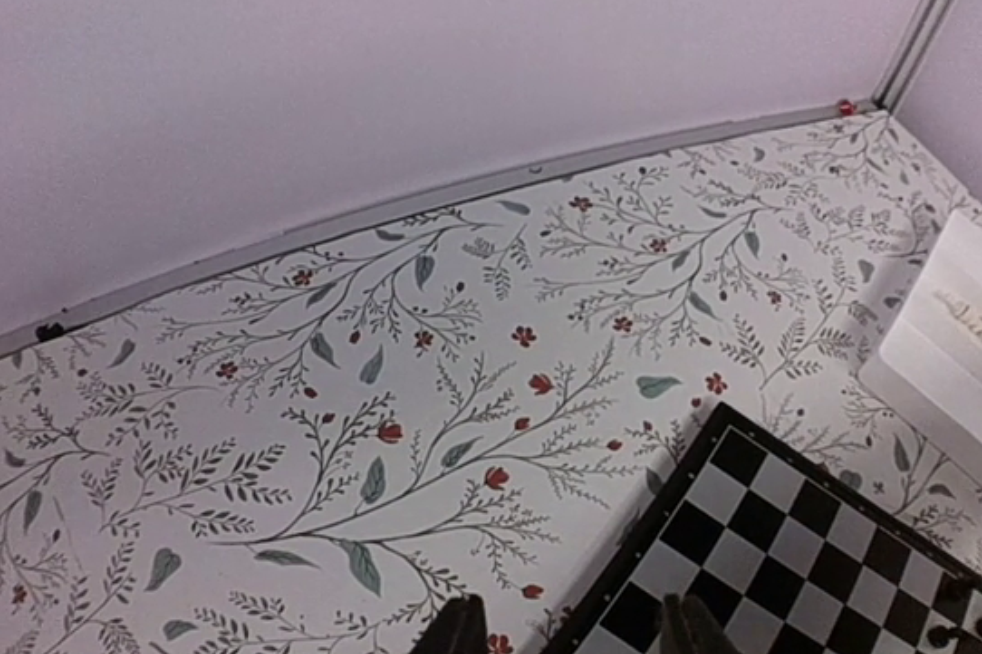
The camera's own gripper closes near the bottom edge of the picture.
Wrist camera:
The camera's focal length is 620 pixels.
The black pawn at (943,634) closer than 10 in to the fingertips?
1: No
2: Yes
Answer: 1
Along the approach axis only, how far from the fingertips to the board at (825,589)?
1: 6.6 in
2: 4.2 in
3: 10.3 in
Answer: 1
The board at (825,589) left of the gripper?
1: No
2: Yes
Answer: 1
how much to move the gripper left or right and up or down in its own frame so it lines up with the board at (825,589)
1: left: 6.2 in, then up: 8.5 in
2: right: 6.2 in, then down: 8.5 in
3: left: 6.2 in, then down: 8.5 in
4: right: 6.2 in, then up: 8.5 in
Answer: 2
